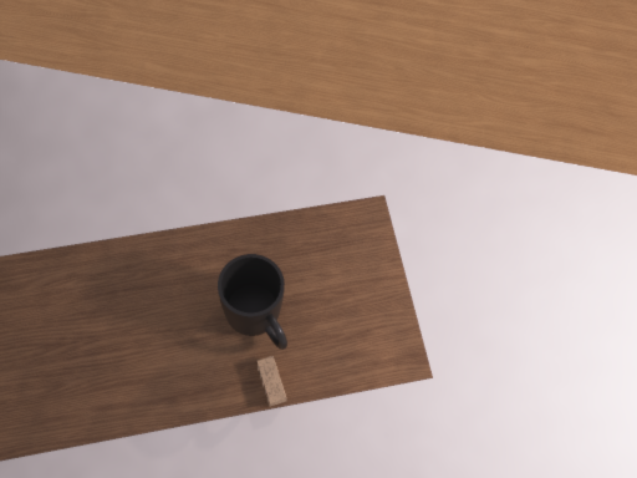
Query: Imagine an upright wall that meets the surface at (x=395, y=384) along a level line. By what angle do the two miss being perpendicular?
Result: roughly 2 deg
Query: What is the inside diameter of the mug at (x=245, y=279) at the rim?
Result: roughly 0.07 metres
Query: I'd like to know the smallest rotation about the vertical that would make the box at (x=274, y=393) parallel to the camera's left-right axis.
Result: roughly 71 deg
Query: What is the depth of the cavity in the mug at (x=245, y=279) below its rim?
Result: roughly 0.09 metres
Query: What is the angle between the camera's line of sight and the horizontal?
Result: roughly 66 deg
